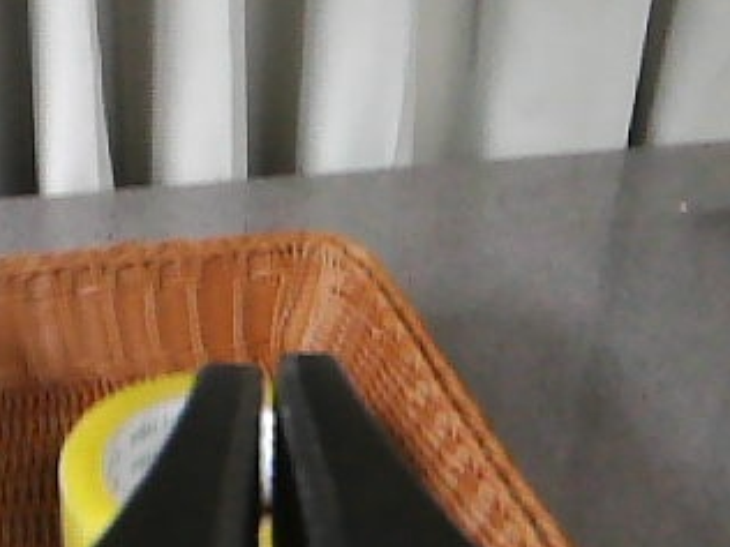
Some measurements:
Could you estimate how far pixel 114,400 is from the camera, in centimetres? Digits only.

45.8

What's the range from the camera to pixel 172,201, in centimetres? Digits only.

74.0

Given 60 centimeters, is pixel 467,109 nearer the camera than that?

No

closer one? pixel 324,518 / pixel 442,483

pixel 324,518

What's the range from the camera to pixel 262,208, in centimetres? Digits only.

73.8

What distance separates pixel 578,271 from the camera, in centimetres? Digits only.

69.7

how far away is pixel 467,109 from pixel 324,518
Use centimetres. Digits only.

76.9

